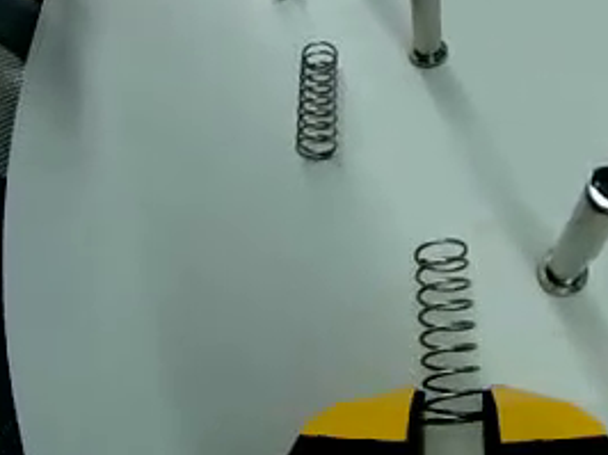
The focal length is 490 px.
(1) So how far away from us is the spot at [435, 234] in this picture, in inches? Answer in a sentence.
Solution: I'd estimate 6.2in.
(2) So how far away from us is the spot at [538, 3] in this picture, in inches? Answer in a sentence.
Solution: I'd estimate 7.5in.
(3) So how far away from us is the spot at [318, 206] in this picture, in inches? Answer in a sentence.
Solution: I'd estimate 6.8in.
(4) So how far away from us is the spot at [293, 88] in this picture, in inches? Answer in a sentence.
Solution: I'd estimate 8.0in.
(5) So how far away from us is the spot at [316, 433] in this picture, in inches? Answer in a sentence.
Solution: I'd estimate 3.8in.
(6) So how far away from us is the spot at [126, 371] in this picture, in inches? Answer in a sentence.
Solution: I'd estimate 6.6in.
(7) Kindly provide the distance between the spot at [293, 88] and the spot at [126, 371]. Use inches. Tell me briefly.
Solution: Approximately 5.2in.
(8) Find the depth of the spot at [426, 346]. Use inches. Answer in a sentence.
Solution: The spot at [426, 346] sits about 5.6in away.
